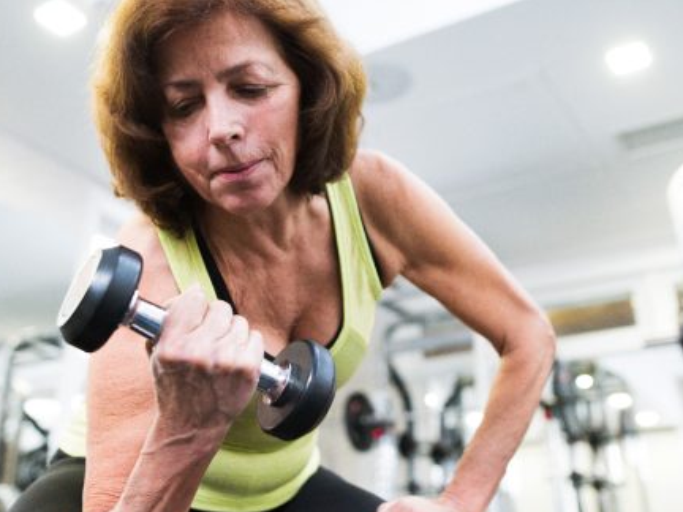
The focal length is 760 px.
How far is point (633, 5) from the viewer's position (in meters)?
3.05

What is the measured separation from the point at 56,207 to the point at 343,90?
3.48 metres

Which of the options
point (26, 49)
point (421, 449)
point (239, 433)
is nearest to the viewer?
point (239, 433)

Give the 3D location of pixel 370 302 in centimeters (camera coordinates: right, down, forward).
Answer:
(4, 6, 104)

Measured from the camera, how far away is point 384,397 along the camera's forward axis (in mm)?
4733

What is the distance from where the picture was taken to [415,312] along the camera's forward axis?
20.7 ft

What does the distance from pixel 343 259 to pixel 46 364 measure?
7.02m

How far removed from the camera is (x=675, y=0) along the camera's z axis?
3.05m

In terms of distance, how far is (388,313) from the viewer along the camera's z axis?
19.7ft

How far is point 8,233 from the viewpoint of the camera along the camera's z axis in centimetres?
417

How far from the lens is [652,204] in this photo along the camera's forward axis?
4.84m

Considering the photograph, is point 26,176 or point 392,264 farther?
point 26,176

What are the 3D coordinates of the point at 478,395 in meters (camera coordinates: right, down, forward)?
(0.81, 0.82, 4.57)

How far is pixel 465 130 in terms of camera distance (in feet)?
13.0

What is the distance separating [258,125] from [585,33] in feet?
8.92

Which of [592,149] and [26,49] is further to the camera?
[592,149]

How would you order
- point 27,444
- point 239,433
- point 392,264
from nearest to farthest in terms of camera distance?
point 239,433
point 392,264
point 27,444

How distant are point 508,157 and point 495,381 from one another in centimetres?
333

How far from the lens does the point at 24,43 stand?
10.4 ft

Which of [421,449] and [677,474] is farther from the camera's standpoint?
[677,474]

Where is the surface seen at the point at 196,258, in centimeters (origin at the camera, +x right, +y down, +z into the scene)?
(-18, 0, 92)

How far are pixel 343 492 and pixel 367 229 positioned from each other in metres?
0.37

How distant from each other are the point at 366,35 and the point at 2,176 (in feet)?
6.63
